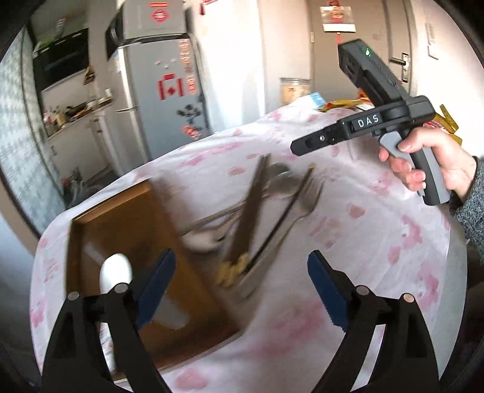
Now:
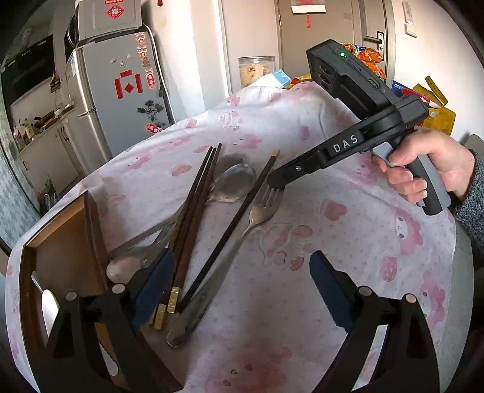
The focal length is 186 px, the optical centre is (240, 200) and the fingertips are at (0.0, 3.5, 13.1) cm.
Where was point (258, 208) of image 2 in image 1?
[302, 204]
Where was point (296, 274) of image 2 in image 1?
[330, 251]
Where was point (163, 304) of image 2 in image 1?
[233, 267]
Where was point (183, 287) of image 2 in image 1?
[249, 256]
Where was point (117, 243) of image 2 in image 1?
[186, 222]
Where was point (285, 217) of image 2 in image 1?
[321, 213]
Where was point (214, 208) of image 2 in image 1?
[269, 202]
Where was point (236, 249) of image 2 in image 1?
[287, 231]
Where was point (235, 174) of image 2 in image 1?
[285, 178]
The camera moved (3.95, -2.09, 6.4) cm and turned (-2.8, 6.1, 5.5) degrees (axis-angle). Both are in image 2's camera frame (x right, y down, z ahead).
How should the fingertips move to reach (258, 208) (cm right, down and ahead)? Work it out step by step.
Match in image 1: (302, 204)
Lens distortion: too large to triangulate
Depth by eye ≈ 19.4 cm
Right of the camera = (x - centre x) * depth / focal length = (258 - 240) * 19.4 / 186 = 1.9 cm
Down from the camera = (y - centre y) * depth / focal length = (208 - 200) * 19.4 / 186 = 0.8 cm
From the fingertips = (right, down, depth) - fingertips = (1.9, 0.8, 19.4) - (0.0, 3.5, 13.1) = (1.9, -2.7, 6.3) cm
Between the fingers? no
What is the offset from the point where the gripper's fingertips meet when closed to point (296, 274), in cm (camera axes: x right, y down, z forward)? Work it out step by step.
Match in image 1: (330, 251)
Lens distortion: large, but it has little effect on this depth
Without the rotation = (330, 251) rotated by (2.8, -6.1, -5.5) degrees = (310, 232)
Parallax in y = 232 - 274 = -42 px
Pixels from centre = 232 - 200 = 32 px
Depth = (focal length * move down - pixels from centre * move ahead) / parallax = (186 * (-2.09) - 32 * 6.4) / (-42) = (-388.74 - 204.8) / (-42) = -593.54 / (-42) = 14.1 cm
Right of the camera ≈ 4.7 cm
Down from the camera ≈ 6.2 cm
From the fingertips = (right, down, depth) - fingertips = (4.7, 6.2, 14.1) - (0.0, 3.5, 13.1) = (4.7, 2.7, 1.0) cm
Between the fingers? no
